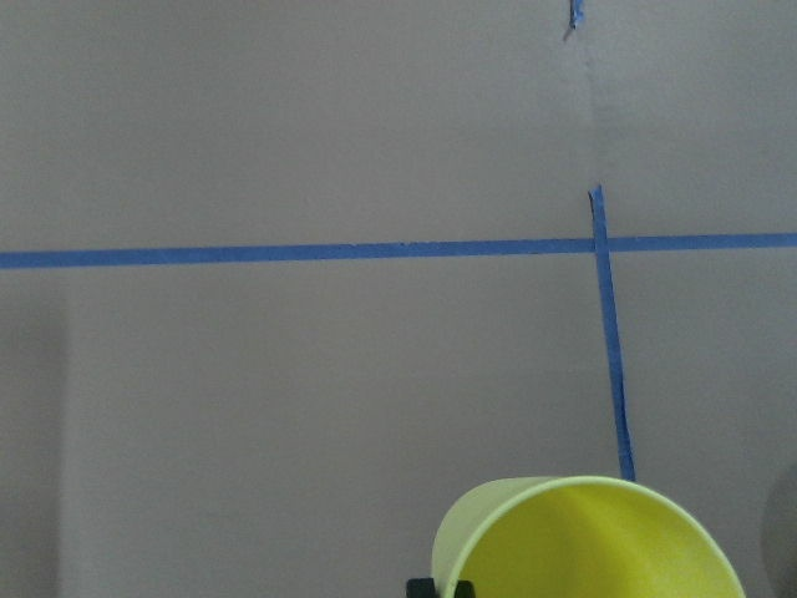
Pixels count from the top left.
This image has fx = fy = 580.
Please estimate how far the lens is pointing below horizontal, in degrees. 79
